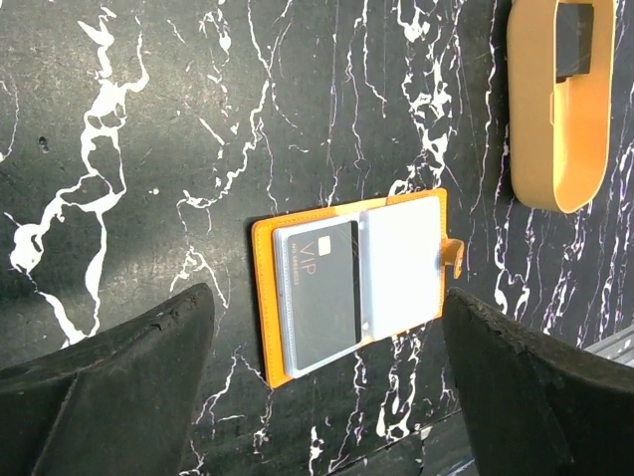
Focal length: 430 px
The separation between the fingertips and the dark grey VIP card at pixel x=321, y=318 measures 122 mm.
